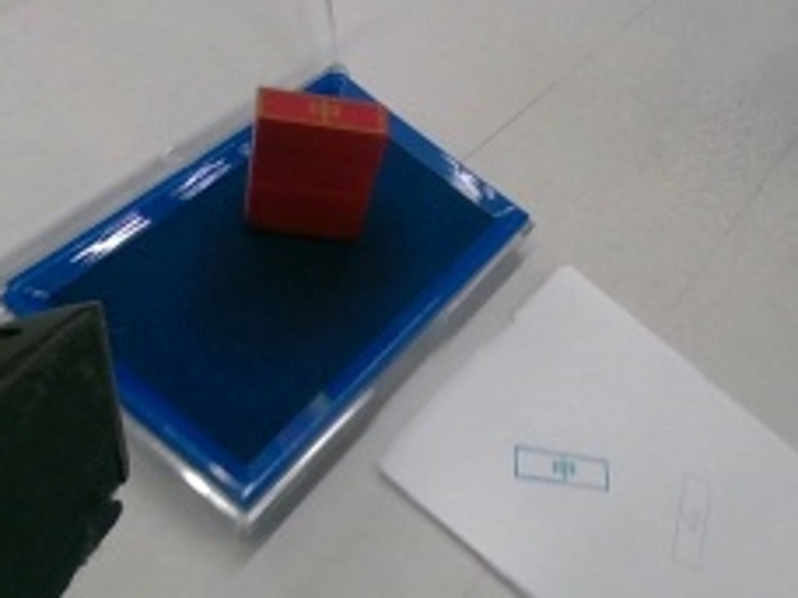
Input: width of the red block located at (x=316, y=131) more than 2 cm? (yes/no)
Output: yes
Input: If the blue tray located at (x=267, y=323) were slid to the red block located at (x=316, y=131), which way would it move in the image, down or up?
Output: up
